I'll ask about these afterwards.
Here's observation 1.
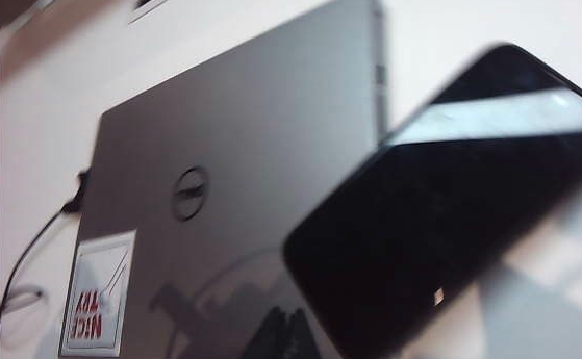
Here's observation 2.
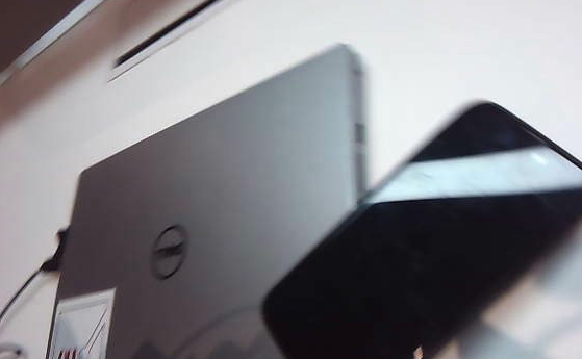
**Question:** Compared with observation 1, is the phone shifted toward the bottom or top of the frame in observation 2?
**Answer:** Bottom

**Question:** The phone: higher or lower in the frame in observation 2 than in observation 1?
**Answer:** Lower

